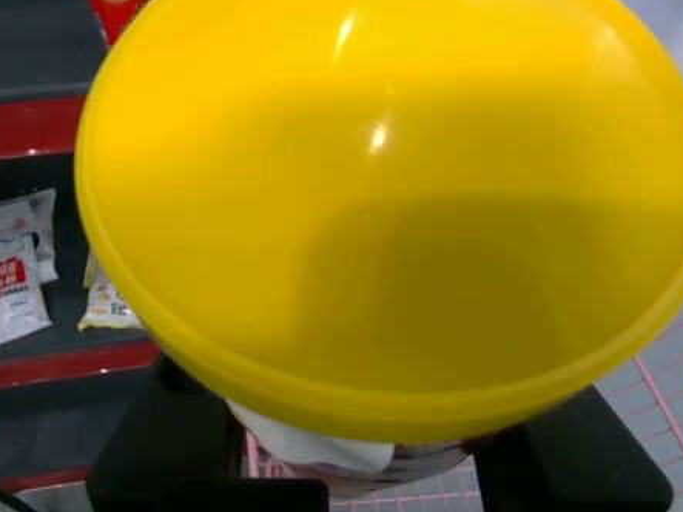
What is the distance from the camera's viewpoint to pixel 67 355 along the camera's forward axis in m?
0.672

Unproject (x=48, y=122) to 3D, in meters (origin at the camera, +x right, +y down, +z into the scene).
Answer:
(-0.219, -0.099, 0.363)

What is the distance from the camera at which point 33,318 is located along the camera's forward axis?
67.2 cm

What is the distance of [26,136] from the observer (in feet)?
1.192

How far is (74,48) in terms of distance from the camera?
0.396m

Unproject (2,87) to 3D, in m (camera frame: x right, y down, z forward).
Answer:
(-0.252, -0.126, 0.360)

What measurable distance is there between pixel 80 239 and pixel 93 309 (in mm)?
139

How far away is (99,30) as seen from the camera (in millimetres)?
416

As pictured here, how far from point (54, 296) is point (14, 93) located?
43.0cm

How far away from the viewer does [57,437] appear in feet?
3.192

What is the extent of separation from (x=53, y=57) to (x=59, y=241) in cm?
44.5

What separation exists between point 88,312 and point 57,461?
0.474 metres

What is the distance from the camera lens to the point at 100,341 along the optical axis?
2.223 ft

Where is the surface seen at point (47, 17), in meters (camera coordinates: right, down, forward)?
(-0.257, -0.208, 0.425)

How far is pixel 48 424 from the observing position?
0.982 metres

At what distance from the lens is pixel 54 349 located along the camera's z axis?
0.668m
